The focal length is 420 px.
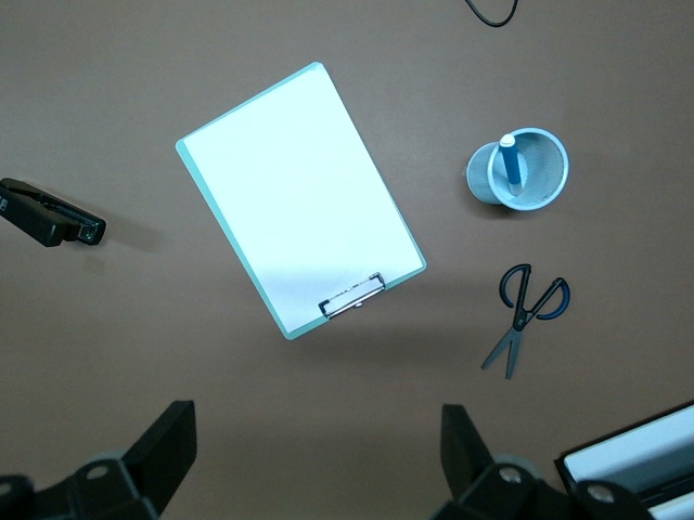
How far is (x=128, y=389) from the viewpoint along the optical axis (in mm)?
603

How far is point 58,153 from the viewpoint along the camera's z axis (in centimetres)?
56.2

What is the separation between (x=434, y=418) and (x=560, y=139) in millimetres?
421

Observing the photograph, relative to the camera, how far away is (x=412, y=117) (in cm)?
54.9

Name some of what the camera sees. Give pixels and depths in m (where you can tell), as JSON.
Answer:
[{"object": "blue marker", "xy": [509, 165], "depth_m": 0.479}, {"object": "pale-blue mesh cup", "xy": [542, 179]}]

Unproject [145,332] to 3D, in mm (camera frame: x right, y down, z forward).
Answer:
(-289, 100, 592)

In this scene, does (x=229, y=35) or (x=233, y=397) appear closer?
(x=229, y=35)

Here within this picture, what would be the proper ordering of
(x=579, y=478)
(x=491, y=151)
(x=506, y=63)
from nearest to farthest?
(x=491, y=151) → (x=506, y=63) → (x=579, y=478)

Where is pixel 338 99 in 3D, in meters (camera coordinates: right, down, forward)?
(-0.014, -0.213, 0.546)

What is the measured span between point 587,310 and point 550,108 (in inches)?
10.93

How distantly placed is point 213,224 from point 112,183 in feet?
0.485

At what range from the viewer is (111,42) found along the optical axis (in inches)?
21.39

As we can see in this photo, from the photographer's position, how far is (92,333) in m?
0.594

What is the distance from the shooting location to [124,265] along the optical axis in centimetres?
58.1

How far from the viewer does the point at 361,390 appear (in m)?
0.598

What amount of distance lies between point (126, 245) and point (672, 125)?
74.9cm

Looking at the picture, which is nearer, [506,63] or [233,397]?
[506,63]

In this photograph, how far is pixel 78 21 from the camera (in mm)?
540
